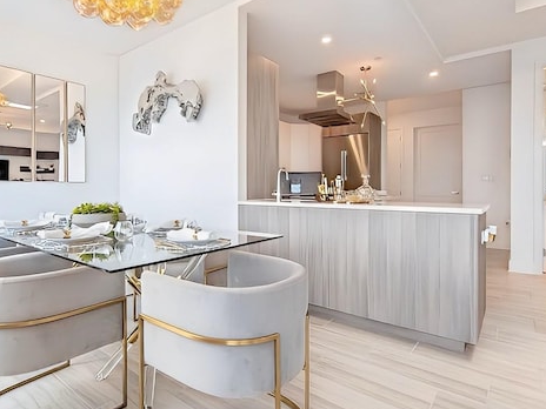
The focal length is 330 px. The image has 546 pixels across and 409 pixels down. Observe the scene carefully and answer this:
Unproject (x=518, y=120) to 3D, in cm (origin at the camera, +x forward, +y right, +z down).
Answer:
(431, 297, -104)

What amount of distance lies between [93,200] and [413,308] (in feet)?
12.0

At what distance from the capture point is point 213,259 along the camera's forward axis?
2279 mm

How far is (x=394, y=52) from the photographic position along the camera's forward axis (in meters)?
4.21

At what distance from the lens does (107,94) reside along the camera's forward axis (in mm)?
4087

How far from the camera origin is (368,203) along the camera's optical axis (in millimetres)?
2625

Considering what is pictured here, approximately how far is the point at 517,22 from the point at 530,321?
303 centimetres

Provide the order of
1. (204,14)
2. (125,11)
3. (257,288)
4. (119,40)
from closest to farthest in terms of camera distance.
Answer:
(257,288) → (125,11) → (204,14) → (119,40)

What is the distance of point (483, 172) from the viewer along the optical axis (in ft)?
19.4

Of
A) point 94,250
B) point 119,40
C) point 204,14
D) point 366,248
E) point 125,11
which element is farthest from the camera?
point 119,40

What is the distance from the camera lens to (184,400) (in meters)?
1.65

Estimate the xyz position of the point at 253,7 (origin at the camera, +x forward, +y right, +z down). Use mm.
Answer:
(2934, -185, -1801)

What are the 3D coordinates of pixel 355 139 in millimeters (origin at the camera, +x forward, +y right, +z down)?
(6409, 1541, -1252)

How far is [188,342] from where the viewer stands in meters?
1.19

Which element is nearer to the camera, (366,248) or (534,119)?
(366,248)

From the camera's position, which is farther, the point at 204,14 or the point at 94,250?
the point at 204,14

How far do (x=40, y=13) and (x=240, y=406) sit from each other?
12.5 feet

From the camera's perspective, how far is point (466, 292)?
2185 mm

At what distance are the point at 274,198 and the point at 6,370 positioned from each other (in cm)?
256

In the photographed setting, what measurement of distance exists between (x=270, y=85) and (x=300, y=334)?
10.1 feet

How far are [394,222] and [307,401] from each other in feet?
4.38

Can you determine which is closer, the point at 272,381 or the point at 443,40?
the point at 272,381

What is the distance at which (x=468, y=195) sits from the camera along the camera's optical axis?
20.1 ft
